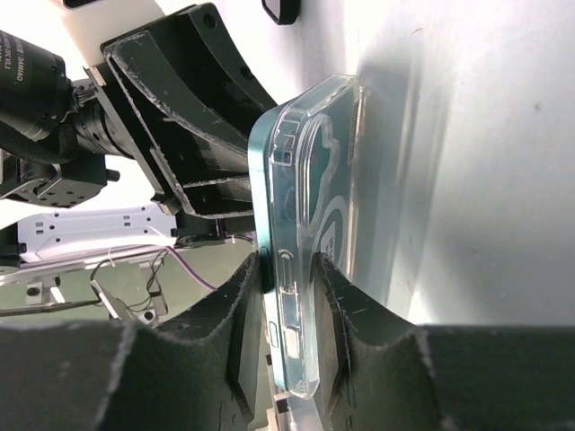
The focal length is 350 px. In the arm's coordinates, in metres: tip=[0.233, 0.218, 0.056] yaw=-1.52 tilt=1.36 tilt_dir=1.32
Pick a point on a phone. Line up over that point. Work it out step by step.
Phone: at (263, 180)
Spot straight below the gripper: (386, 242)
Gap right in the picture ≈ 0.001 m
Gap up in the picture ≈ 0.038 m
Picture right, in the arm's axes = (cos(yaw), sin(yaw)) = (cos(-1.52), sin(-1.52)) = (0.051, -0.999)
Picture up, in the arm's axes = (-sin(yaw), cos(yaw)) = (0.999, 0.051)
Move = gap right × picture right + gap up × picture up = 0.001 × (0.051, -0.999) + 0.038 × (0.999, 0.051) = (0.038, 0.001) m
Target = tip + move = (0.233, 0.218) + (0.038, 0.001) = (0.271, 0.219) m
Length of the move = √(0.038² + 0.001²) = 0.038 m
Already lined up (within 0.02 m)? 0.038 ≥ 0.02, so no
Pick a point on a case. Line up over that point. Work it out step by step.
Case: at (310, 224)
Spot straight below the gripper: (386, 242)
Gap right in the picture ≈ 0.006 m, after correcting for the viewing angle (in raw pixels, the point is left of the landing spot)
Gap up in the picture ≈ 0.021 m
Picture right, in the arm's axes = (cos(yaw), sin(yaw)) = (cos(-1.52), sin(-1.52)) = (0.051, -0.999)
Picture up, in the arm's axes = (-sin(yaw), cos(yaw)) = (0.999, 0.051)
Move = gap right × picture right + gap up × picture up = 0.006 × (0.051, -0.999) + 0.021 × (0.999, 0.051) = (0.021, -0.005) m
Target = tip + move = (0.233, 0.218) + (0.021, -0.005) = (0.254, 0.213) m
Length of the move = √(0.021² + (-0.005)²) = 0.022 m
Already lined up (within 0.02 m)? 0.022 ≥ 0.02, so no
